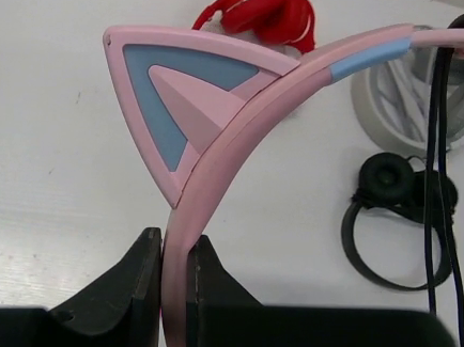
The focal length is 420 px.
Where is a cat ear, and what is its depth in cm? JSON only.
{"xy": [183, 81], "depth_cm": 11.0}
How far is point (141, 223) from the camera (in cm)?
48.9
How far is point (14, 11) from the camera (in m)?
0.532
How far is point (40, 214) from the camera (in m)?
0.465
